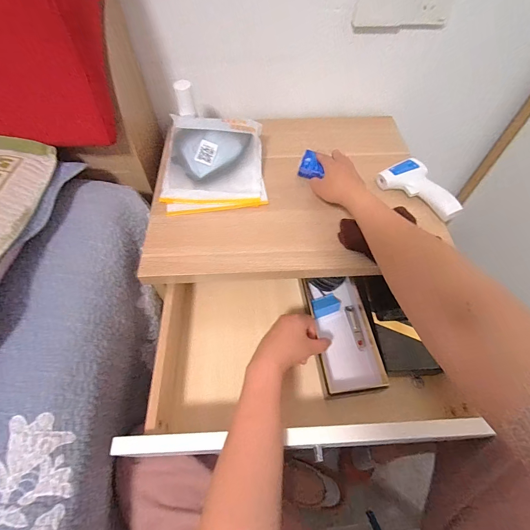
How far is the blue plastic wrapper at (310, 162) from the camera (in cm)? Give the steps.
Endpoints: (309, 149), (309, 179)
True size ≈ 5.6 cm
Apparent size = 179 - 149 = 30 px
Focal length ≈ 300 px
Depth = focal length · true size / apparent size = 300 · 5.6 / 30 = 56.0 cm
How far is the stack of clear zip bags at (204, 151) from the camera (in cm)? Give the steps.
Endpoints: (158, 199), (267, 199)
True size ≈ 19.9 cm
Apparent size = 267 - 158 = 109 px
Depth = focal length · true size / apparent size = 300 · 19.9 / 109 = 54.8 cm
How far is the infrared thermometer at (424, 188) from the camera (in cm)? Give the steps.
Endpoints: (383, 170), (461, 210)
True size ≈ 15.8 cm
Apparent size = √((461 - 383)² + (210 - 170)²) = 88 px
Depth = focal length · true size / apparent size = 300 · 15.8 / 88 = 53.9 cm
